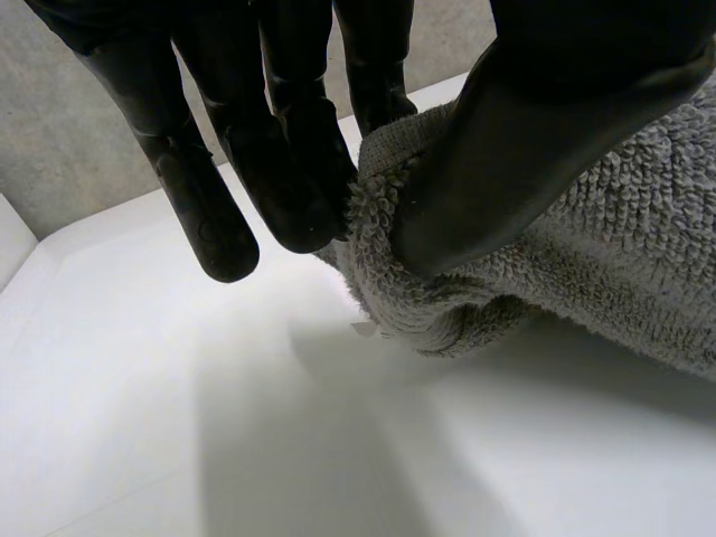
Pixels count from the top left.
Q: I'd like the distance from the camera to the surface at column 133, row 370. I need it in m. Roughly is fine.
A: 0.29 m.
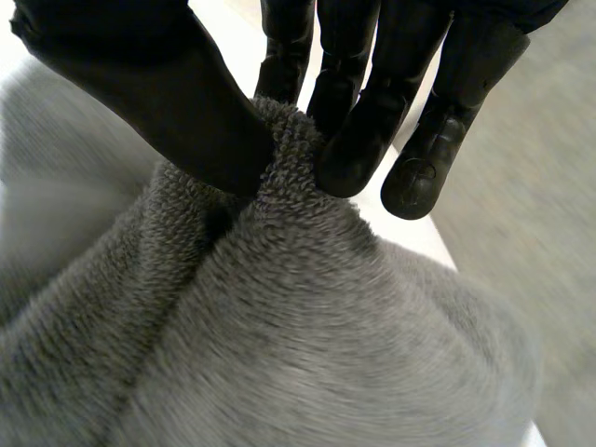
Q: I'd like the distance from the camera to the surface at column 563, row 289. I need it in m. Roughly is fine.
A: 0.57 m.
